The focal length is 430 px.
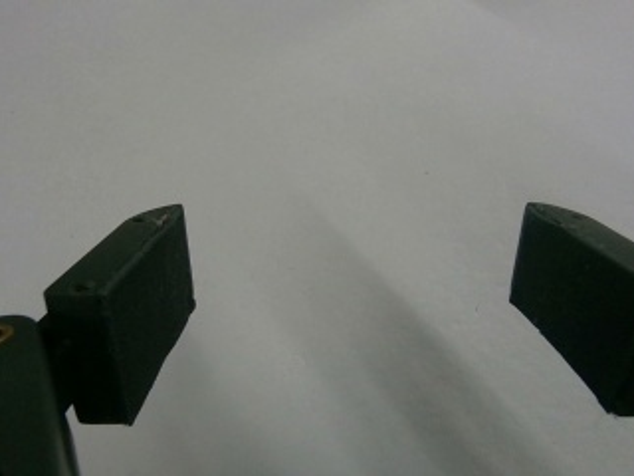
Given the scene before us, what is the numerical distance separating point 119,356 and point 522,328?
0.406 feet

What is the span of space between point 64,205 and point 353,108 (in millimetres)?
134

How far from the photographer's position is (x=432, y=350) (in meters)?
0.14

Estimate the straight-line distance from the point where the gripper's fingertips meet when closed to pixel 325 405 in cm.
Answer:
5.4

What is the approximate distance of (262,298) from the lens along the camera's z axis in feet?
0.52

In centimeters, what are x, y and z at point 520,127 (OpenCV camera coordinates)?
(8.7, -4.7, 18.2)

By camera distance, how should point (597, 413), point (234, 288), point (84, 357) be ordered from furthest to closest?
1. point (234, 288)
2. point (597, 413)
3. point (84, 357)

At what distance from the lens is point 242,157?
189 millimetres

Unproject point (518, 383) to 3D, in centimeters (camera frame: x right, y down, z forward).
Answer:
(6.3, 4.6, 13.4)

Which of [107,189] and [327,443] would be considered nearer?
[327,443]

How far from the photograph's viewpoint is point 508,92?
191mm

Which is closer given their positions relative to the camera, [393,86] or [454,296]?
[454,296]

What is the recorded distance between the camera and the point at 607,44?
0.20 meters

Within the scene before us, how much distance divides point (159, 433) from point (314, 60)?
176 mm

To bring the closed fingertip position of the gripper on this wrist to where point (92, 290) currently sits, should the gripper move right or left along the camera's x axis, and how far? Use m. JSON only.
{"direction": "left", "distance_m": 0.046}

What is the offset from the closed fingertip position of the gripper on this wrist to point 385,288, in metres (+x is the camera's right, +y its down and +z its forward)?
(0.014, 0.012, 0.042)

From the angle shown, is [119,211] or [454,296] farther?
[119,211]

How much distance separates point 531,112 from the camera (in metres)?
0.18

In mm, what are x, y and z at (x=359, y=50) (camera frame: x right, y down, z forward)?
(21, -93, 214)

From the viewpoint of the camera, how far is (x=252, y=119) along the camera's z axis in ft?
0.65

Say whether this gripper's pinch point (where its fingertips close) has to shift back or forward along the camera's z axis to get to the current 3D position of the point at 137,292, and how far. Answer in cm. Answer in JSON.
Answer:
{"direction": "back", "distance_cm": 3.4}

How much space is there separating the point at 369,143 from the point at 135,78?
0.13m

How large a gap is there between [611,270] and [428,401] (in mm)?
77

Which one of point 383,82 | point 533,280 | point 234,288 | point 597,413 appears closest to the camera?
point 533,280

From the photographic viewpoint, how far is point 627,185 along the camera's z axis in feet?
0.54

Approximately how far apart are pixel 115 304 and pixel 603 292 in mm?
85

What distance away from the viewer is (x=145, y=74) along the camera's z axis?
0.726 ft
